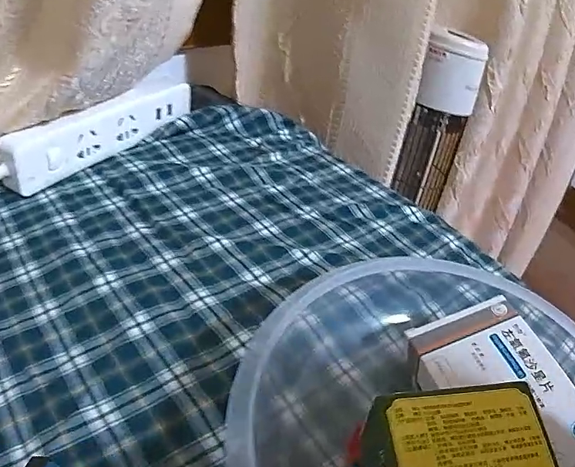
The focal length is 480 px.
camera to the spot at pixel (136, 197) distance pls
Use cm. 33.3 centimeters from the camera.
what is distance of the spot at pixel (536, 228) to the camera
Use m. That's 1.346 meters.
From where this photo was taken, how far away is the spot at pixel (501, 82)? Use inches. Maybe 29.8 inches.
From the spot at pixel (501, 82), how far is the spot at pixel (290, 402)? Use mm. roughly 758 millimeters
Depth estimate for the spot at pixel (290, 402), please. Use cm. 21.2 centimeters from the camera.
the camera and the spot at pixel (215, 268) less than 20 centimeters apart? No
